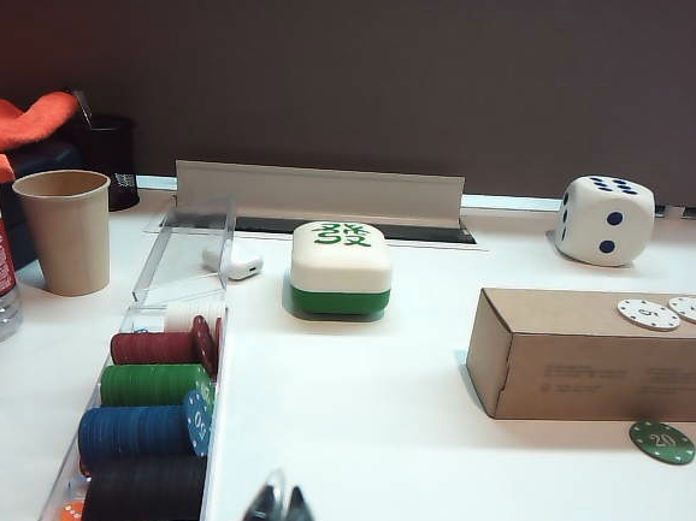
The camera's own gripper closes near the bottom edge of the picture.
Question: you're the gripper. is the rectangular box near [594, 351] less than 30 inches from your fingertips?
Answer: yes

Question: The green chip near [660, 442] — how far ahead of the fingertips along the approach axis (inches)? Round it. Just the number.
Answer: 8

Question: How much left-right adjustment before the fingers are lined up with the green chip near [660, 442] (inches)? Round it.
Answer: right by 9

